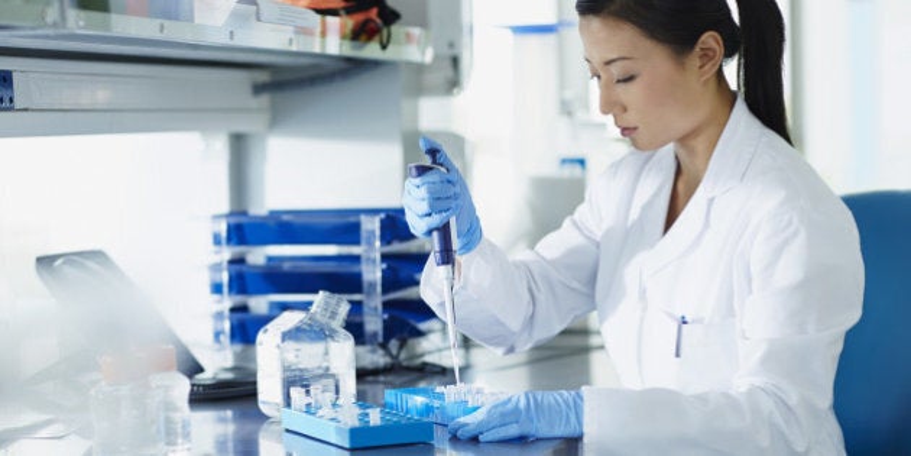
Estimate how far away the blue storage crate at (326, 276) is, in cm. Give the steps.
Opposite edges: (210, 278), (416, 275)
True size ≈ 37.3 cm
Size in the image = √((416 - 210)² + (278 - 275)²) = 206 px
Focal length ≈ 1390 px
Depth = focal length × true size / size in the image = 1390 × 37.3 / 206 = 251.7 cm
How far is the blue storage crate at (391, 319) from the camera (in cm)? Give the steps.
Opposite edges: (230, 319), (433, 319)
True size ≈ 36.5 cm
Size in the image = 433 - 230 = 203 px
Depth = focal length × true size / size in the image = 1390 × 36.5 / 203 = 249.9 cm
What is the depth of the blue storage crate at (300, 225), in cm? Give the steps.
Opposite edges: (217, 227), (408, 227)
True size ≈ 34.7 cm
Size in the image = 408 - 217 = 191 px
Depth = focal length × true size / size in the image = 1390 × 34.7 / 191 = 252.5 cm
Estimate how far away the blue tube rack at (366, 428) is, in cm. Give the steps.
Opposite edges: (296, 433), (430, 421)
True size ≈ 16.9 cm
Size in the image = √((430 - 296)² + (433 - 421)²) = 135 px
Depth = focal length × true size / size in the image = 1390 × 16.9 / 135 = 174.0 cm
